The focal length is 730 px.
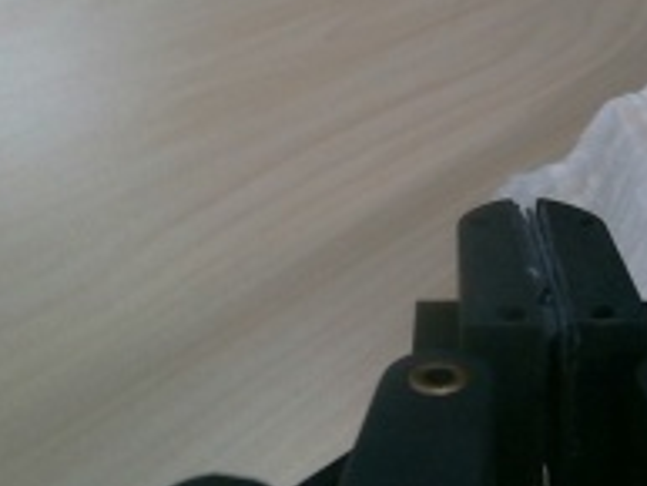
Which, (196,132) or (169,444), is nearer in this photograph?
(169,444)

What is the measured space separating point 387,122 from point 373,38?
60 mm

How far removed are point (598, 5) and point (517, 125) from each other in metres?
0.14

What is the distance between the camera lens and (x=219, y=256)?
0.24 meters

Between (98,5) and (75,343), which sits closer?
(75,343)

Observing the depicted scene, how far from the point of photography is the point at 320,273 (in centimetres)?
24.3

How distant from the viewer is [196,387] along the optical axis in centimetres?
21.2

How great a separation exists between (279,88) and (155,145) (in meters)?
0.06

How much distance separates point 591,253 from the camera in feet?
0.30

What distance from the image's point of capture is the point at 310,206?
0.858 feet

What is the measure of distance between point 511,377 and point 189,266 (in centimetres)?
17.2

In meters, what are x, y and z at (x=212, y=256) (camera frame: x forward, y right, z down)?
(0.242, -0.034, 0.004)

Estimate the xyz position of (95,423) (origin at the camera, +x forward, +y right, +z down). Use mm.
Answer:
(202, -57, 46)

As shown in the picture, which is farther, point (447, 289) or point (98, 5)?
point (98, 5)

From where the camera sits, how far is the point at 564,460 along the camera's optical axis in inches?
3.12

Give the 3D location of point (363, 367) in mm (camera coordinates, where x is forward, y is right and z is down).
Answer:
(221, 13, 37)

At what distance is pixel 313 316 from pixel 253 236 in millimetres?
37

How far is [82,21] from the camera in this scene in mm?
314

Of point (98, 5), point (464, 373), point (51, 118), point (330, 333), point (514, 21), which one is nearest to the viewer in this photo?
point (464, 373)

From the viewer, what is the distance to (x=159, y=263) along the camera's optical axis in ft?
0.78

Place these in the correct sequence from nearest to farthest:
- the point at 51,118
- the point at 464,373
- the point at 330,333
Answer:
the point at 464,373
the point at 330,333
the point at 51,118

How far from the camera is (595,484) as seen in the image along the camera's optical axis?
78 mm

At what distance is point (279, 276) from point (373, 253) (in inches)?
1.32
